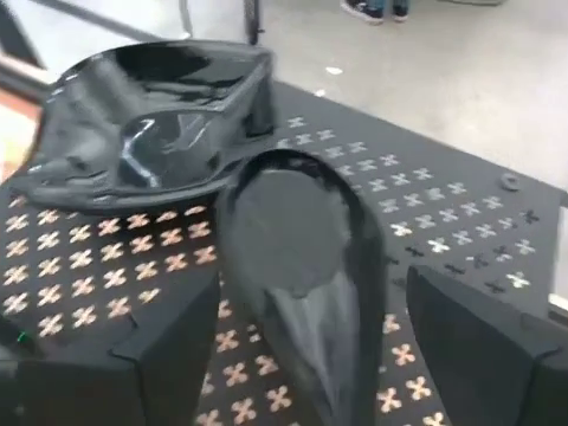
Point (x=103, y=292) from point (x=517, y=346), distance (centimetres)?
=> 12.7
Depth estimate for point (x=90, y=95), please. Give it in centimetres.
=> 15.1
distance point (x=131, y=346) and point (x=90, y=95)
Give it in centimetres.
=> 12.4
How much distance separates the camera from point (x=522, y=389) (centimetres)?
=> 6.4
Give me the depth of point (x=342, y=269). Give it in centimetres.
=> 12.1
Work out how far point (x=103, y=292) is from the camera's viewpoint. Give it in centimetres.
=> 13.7
